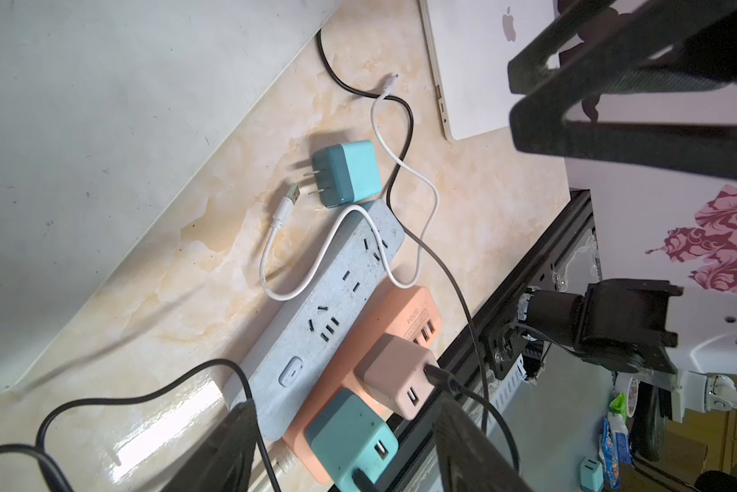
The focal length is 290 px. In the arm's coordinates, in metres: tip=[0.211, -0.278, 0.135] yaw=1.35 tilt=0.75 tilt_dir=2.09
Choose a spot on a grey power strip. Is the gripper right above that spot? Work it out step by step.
Grey power strip: at (284, 363)
Where the gripper would land: (235, 338)
Offset right in the picture ≈ 0.023 m
Offset up in the picture ≈ -0.012 m
Picture right, in the arm's axes = (cos(yaw), sin(yaw)) = (cos(1.35), sin(1.35)) = (0.219, 0.976)
Picture up, in the arm's axes = (-sin(yaw), cos(yaw)) = (-0.976, 0.219)
Move = offset right * picture right + offset up * picture up = 0.023 * (0.219, 0.976) + (-0.012) * (-0.976, 0.219) = (0.017, 0.020) m
New position = tip + move = (0.211, -0.278) + (0.017, 0.020) = (0.228, -0.258) m
Distance to move = sqrt(0.017^2 + 0.020^2) = 0.026 m
Lined up (within 0.02 m)? 0.026 >= 0.02, so no
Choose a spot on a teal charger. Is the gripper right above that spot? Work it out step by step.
Teal charger: at (352, 442)
Where the gripper would land: (235, 338)
Offset right in the picture ≈ 0.047 m
Offset up in the picture ≈ -0.049 m
Picture right, in the arm's axes = (cos(yaw), sin(yaw)) = (cos(1.35), sin(1.35)) = (0.219, 0.976)
Picture up, in the arm's axes = (-sin(yaw), cos(yaw)) = (-0.976, 0.219)
Move = offset right * picture right + offset up * picture up = 0.047 * (0.219, 0.976) + (-0.049) * (-0.976, 0.219) = (0.058, 0.035) m
New position = tip + move = (0.211, -0.278) + (0.058, 0.035) = (0.269, -0.243) m
Distance to move = sqrt(0.058^2 + 0.035^2) = 0.068 m
Lined up (within 0.02 m)? 0.068 >= 0.02, so no
